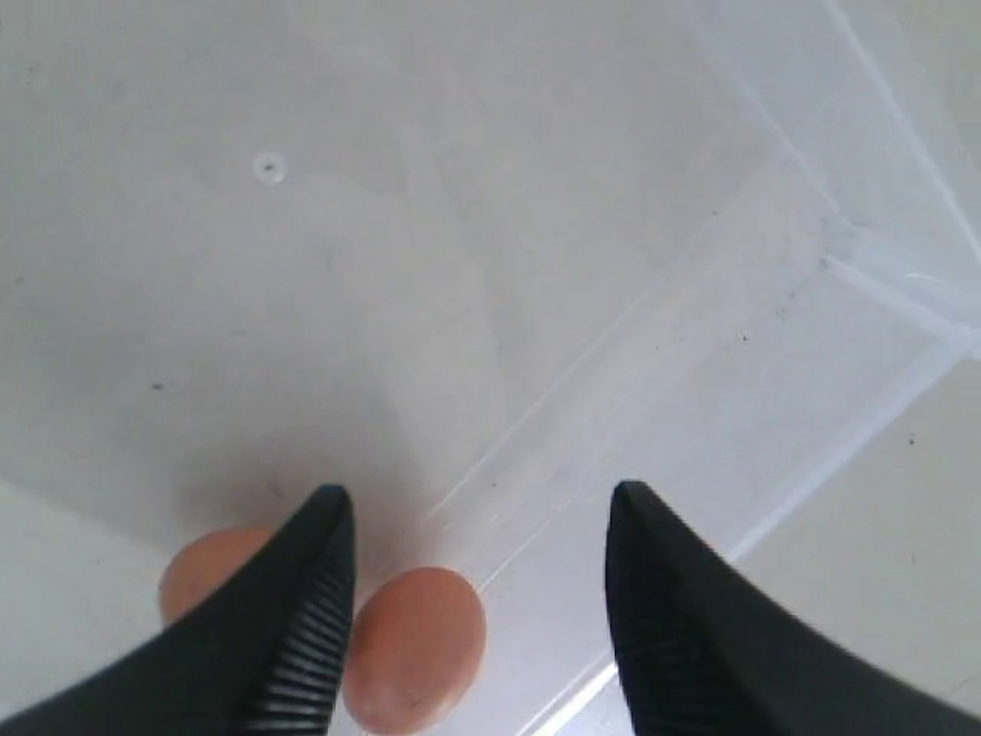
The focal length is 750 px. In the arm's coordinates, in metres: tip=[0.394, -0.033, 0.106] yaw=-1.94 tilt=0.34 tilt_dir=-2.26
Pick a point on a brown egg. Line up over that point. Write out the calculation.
Brown egg: pixel (209, 560)
Going straight down, the gripper lands at: (357, 277)
Offset right in the image ≈ -0.048 m
Offset up in the image ≈ -0.061 m
Image right, in the arm's axes = (cos(yaw), sin(yaw)) = (cos(-1.94), sin(-1.94)) = (-0.361, -0.933)
Image up, in the arm's axes = (-sin(yaw), cos(yaw)) = (0.933, -0.361)
Move = offset right * image right + offset up * image up = -0.048 * (-0.361, -0.933) + (-0.061) * (0.933, -0.361) = (-0.040, 0.067) m
Target = tip + move = (0.394, -0.033) + (-0.040, 0.067) = (0.354, 0.034) m
Length of the move = sqrt((-0.040)^2 + 0.067^2) = 0.078 m
Lined up before the move (within 0.02 m)? 0.078 >= 0.02, so no
